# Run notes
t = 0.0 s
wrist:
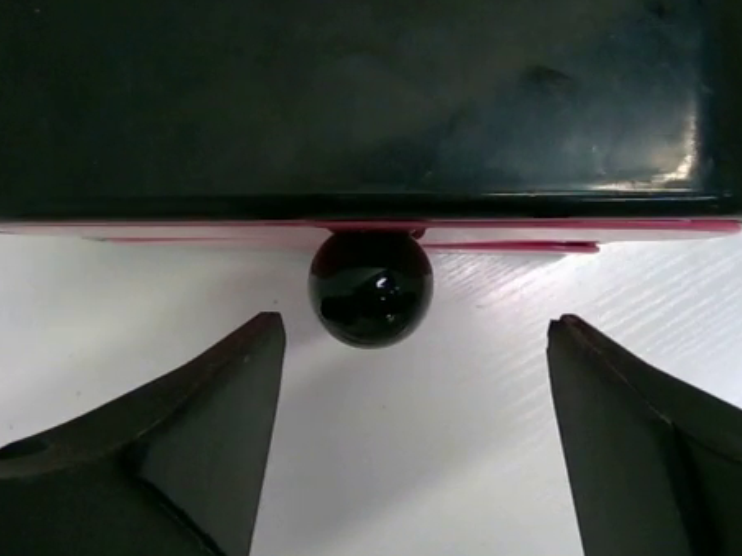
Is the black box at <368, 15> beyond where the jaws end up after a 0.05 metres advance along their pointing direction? no
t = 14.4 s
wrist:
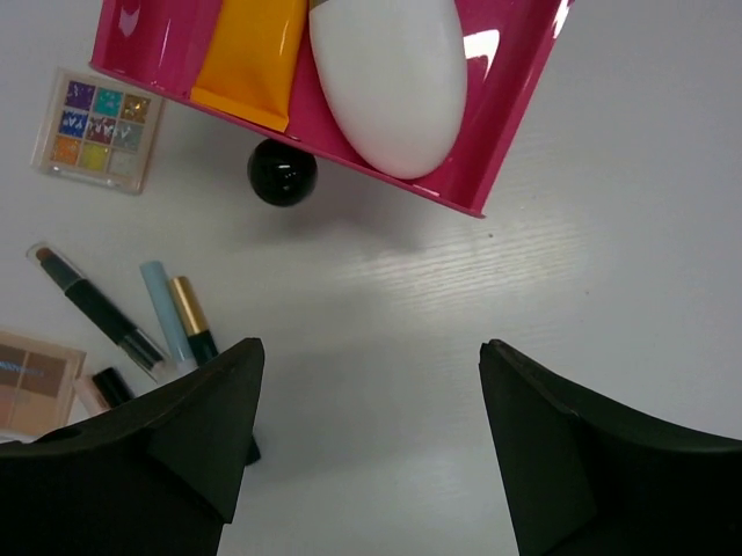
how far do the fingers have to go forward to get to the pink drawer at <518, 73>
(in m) 0.102
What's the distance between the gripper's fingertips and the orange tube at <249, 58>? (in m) 0.140
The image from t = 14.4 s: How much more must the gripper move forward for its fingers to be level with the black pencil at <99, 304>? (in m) 0.104
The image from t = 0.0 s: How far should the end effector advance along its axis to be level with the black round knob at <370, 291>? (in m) 0.007
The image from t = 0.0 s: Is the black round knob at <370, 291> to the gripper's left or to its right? left
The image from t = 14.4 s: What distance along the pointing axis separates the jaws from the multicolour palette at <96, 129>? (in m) 0.201
